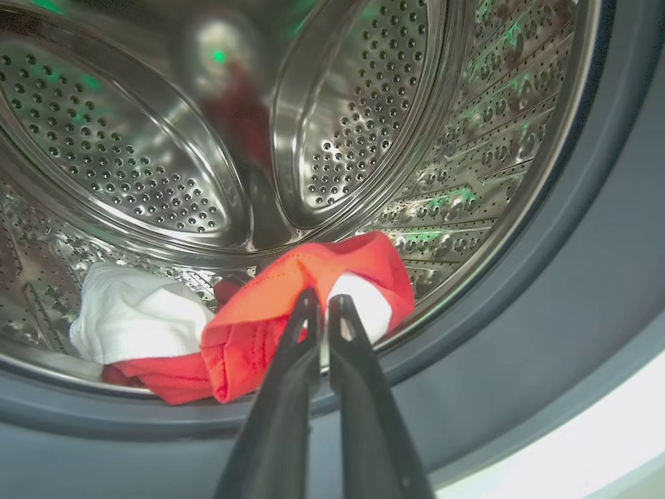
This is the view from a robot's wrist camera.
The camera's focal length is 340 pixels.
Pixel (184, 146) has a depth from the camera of 33.3 centimetres.
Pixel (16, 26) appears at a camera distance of 22.6 centimetres.
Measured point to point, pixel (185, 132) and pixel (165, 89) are 4.3 centimetres apart.
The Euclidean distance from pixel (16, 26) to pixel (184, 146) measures 15.0 centimetres.
